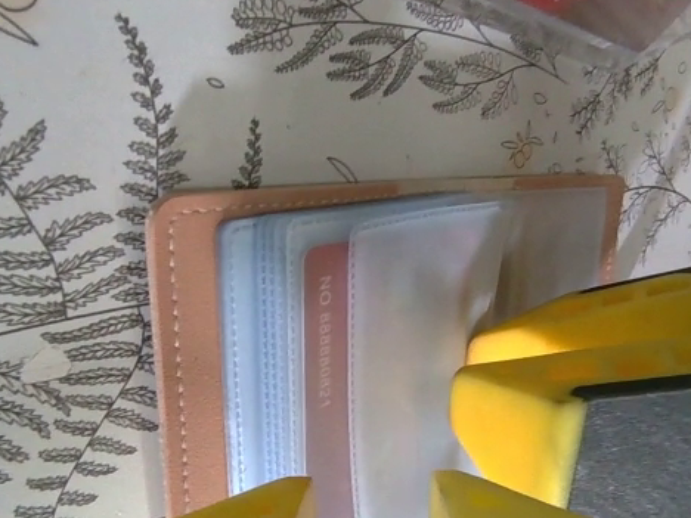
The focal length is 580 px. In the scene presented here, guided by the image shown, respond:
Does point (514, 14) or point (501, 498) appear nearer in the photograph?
point (501, 498)

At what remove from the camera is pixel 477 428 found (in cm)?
12.4

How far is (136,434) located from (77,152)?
0.052m

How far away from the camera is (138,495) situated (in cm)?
11.0

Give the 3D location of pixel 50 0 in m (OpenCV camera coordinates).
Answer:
(-0.044, -0.039, 0.089)

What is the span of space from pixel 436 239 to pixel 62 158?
0.080 meters

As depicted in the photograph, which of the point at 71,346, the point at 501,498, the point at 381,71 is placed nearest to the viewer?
the point at 501,498

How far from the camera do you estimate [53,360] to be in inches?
3.81

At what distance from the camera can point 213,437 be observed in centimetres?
11.2

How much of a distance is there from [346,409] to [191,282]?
4.6cm

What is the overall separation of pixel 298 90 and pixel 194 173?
0.092 feet

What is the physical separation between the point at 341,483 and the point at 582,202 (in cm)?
11.2

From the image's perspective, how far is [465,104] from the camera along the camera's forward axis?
149 mm

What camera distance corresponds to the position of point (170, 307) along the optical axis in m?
0.102

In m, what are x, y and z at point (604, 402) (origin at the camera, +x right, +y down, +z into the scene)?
(0.044, 0.024, 0.095)

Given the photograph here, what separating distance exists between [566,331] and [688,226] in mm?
152

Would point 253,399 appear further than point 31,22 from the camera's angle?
Yes

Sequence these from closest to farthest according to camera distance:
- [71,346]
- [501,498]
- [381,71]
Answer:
1. [501,498]
2. [71,346]
3. [381,71]

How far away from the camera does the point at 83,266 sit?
0.320 feet

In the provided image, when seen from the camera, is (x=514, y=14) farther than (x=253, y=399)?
Yes

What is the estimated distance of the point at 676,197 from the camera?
0.784ft

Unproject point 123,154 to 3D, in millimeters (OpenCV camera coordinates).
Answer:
(-37, -18, 99)

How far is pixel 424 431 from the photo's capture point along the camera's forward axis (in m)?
0.149
